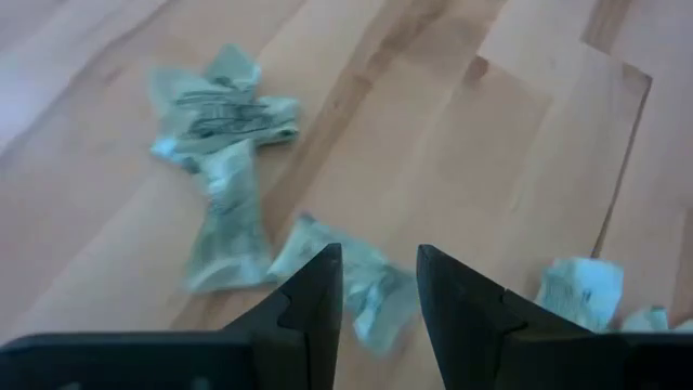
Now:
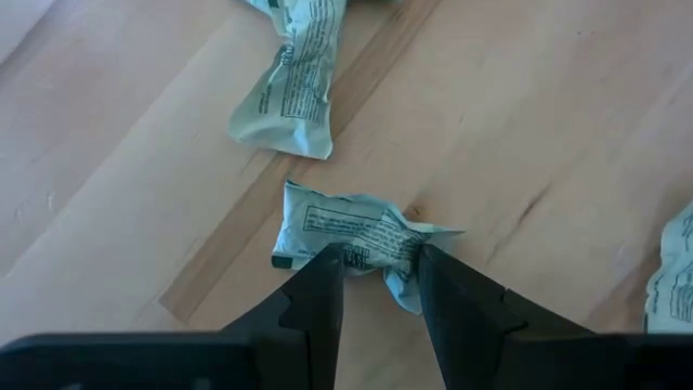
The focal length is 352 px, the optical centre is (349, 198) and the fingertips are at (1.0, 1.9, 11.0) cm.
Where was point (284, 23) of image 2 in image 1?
[206, 183]
